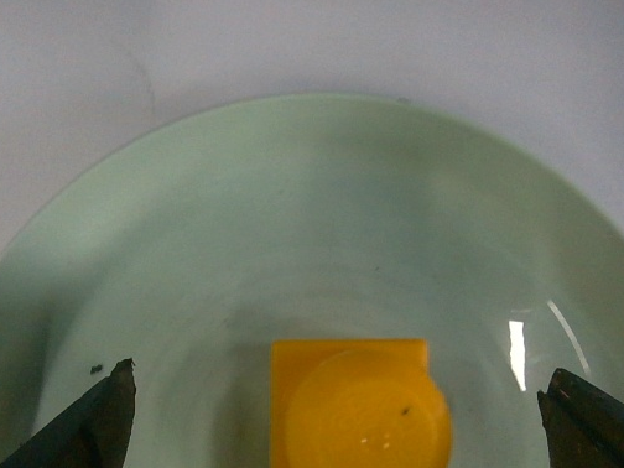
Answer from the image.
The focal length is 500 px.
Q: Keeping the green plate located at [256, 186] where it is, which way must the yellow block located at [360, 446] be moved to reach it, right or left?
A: left
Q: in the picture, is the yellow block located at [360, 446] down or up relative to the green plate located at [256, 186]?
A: down
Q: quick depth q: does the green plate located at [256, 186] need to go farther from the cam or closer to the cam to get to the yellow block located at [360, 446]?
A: closer
